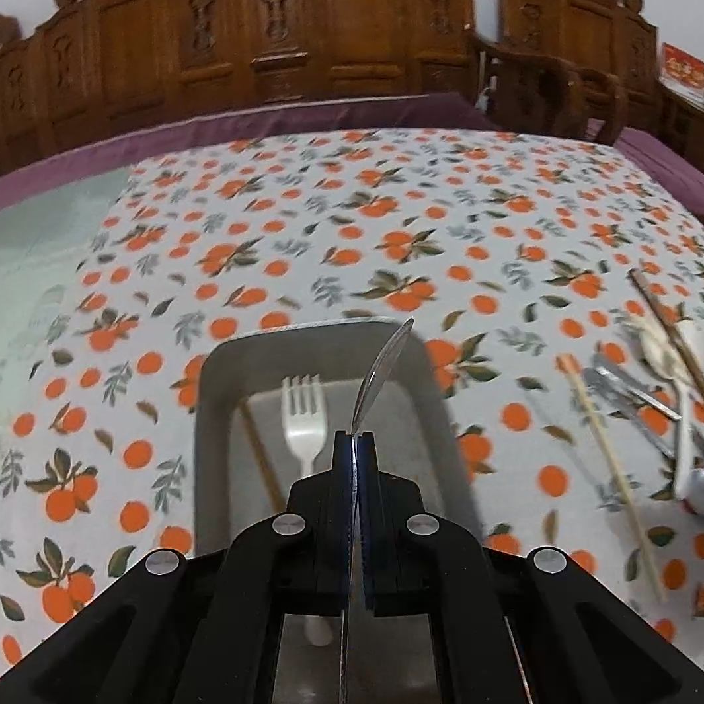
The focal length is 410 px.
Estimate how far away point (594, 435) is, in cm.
23.3
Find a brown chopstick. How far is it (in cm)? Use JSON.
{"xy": [268, 476], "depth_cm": 21.9}
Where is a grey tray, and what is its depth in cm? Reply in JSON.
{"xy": [228, 372], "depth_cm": 22.2}
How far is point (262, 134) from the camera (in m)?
0.86
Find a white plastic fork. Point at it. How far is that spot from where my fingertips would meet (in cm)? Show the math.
Where the fingertips would meet: at (353, 449), depth ≈ 13.1 cm
White plastic fork: at (305, 426), depth ≈ 23.1 cm
Forward = object depth − fingertip depth = 23.1 − 13.1 = 10.0 cm
Right of the fingertips ≈ -2.8 cm
Down from the fingertips ≈ 1.3 cm
Total distance = √(forward² + right² + down²) = √(10.0² + (-2.8)² + 1.3²) = 10.5 cm
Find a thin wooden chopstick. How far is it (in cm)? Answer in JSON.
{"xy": [566, 360], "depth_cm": 27.5}
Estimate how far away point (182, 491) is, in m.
0.21
